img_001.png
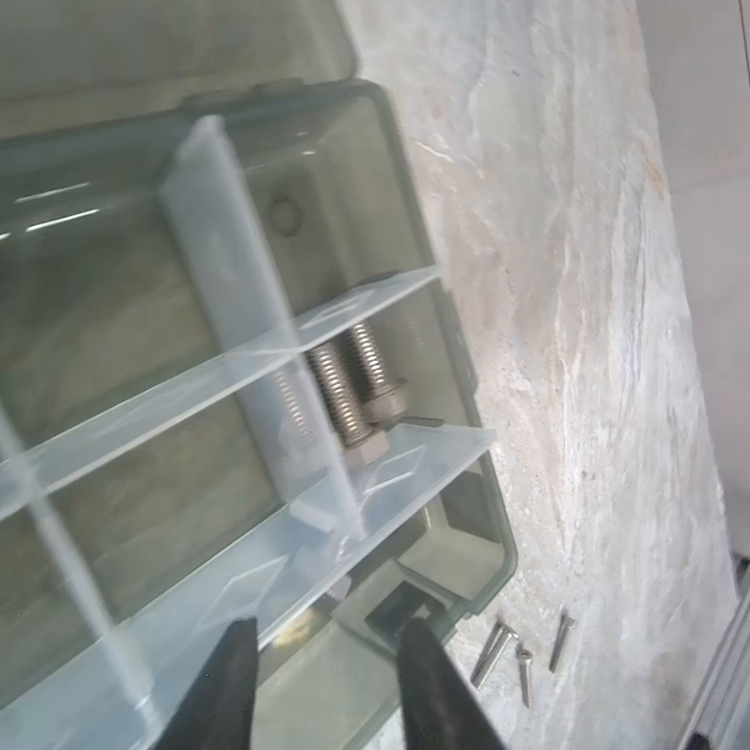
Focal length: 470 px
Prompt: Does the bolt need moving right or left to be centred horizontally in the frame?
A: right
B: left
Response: B

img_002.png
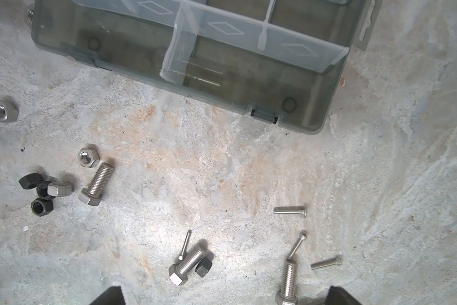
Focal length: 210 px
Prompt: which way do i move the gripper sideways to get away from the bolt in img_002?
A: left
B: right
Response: B

